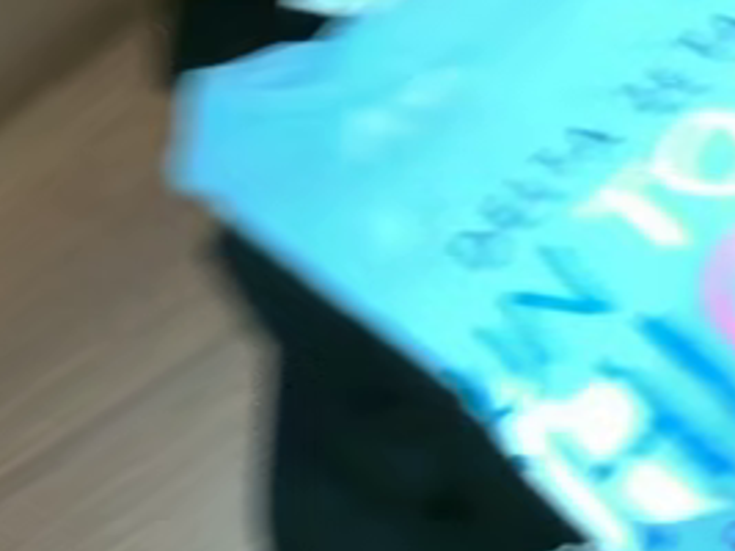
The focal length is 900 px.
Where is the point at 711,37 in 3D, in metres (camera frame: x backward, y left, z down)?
(-0.371, -0.130, -0.091)

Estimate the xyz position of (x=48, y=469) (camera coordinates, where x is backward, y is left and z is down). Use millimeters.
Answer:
(-369, 138, 84)

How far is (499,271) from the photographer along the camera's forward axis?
1.134 ft

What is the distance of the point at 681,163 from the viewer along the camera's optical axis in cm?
35.0

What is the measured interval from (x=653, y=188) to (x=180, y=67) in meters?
0.22

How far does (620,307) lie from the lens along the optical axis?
0.34m

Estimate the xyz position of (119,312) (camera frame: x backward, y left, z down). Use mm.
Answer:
(-392, 112, 17)

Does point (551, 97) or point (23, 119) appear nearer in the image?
point (551, 97)

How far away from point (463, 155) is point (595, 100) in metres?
0.05

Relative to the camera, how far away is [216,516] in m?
0.35

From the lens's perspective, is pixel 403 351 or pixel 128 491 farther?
pixel 128 491

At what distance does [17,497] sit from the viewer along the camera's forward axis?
1.201ft

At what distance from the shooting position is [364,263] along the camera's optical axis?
1.161ft

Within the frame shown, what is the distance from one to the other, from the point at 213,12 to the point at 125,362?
172 millimetres

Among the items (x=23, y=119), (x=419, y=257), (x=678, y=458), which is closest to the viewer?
(x=678, y=458)

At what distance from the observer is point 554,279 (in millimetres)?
342

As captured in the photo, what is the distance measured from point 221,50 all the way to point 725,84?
212mm

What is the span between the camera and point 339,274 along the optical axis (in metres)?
0.35

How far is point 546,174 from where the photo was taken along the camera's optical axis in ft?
1.17

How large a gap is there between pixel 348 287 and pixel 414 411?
0.06 meters

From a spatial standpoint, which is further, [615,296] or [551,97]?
[551,97]

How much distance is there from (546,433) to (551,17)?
172mm

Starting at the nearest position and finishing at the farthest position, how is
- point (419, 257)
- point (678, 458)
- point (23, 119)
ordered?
point (678, 458)
point (419, 257)
point (23, 119)
